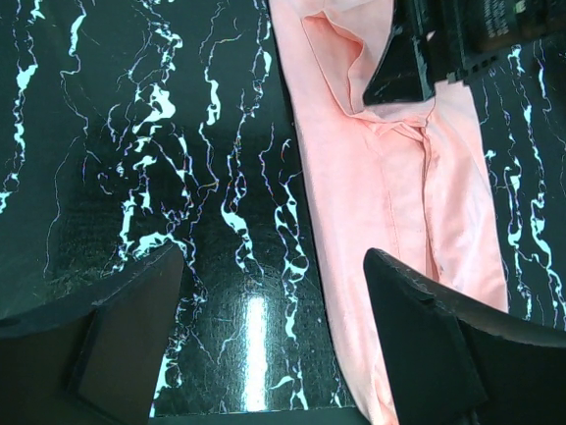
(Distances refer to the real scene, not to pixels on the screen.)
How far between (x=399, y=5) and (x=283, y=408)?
0.364 meters

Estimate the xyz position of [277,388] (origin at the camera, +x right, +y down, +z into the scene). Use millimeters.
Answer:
(-6, 164, 356)

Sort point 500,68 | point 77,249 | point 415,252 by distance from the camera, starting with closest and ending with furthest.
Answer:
point 77,249 → point 415,252 → point 500,68

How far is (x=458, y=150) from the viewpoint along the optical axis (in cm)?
46.7

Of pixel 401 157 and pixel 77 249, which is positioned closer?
pixel 77 249

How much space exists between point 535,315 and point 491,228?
0.377ft

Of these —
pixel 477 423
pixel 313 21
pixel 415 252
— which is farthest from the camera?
pixel 313 21

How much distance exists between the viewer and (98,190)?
1.147 feet

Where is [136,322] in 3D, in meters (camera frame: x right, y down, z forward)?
(-0.040, 0.030, 0.104)

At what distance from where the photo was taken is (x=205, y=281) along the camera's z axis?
35.9 centimetres

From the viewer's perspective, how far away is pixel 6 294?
312 millimetres

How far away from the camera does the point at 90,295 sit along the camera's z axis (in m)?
0.092

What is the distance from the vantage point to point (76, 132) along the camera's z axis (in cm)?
35.5

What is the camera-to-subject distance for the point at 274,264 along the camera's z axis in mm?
380

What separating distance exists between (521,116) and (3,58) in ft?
2.009

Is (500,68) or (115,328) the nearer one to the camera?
(115,328)

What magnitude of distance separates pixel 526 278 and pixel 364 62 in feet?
1.068

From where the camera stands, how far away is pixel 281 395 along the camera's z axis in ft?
1.166

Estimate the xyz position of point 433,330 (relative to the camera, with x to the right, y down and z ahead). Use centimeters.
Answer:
(3.4, 2.7, 8.6)

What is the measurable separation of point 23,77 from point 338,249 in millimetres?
349

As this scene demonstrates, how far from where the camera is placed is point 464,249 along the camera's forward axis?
1.408ft

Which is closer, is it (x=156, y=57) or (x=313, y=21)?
(x=156, y=57)

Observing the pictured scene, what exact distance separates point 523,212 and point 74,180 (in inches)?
20.28
